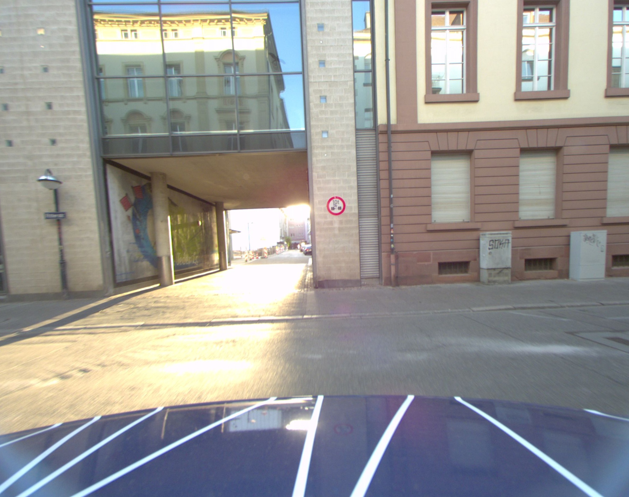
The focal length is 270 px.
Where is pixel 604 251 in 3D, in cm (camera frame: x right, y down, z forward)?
(846, 11, 754)

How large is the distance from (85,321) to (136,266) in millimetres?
3358

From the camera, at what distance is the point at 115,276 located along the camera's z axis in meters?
8.53

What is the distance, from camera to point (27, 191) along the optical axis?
26.1ft

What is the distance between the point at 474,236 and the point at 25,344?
432 inches

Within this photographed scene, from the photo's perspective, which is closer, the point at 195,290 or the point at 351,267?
the point at 351,267

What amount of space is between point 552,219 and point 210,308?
10.5m

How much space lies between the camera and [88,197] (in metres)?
7.97

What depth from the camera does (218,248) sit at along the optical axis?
1678 cm

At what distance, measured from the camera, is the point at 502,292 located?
7.46 meters

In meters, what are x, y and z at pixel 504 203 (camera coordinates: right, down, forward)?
(5.68, -1.33, 7.90)

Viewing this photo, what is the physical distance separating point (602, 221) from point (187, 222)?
634 inches

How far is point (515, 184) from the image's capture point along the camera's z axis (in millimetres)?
7890

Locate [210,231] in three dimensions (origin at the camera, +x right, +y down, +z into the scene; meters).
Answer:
(-6.33, -1.01, 16.57)

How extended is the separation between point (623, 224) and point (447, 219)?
5.25 metres

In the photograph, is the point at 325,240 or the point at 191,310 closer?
the point at 191,310

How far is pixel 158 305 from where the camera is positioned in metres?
7.53

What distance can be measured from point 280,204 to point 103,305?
39.3 feet

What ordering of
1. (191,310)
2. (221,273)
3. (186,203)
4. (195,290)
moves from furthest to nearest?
(221,273) > (186,203) > (195,290) > (191,310)

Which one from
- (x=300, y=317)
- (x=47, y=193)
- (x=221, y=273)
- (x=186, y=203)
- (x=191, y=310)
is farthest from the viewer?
(x=221, y=273)

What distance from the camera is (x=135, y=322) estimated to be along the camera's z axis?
20.2 feet

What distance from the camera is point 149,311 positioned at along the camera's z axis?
23.0 feet

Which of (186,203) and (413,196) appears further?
(186,203)
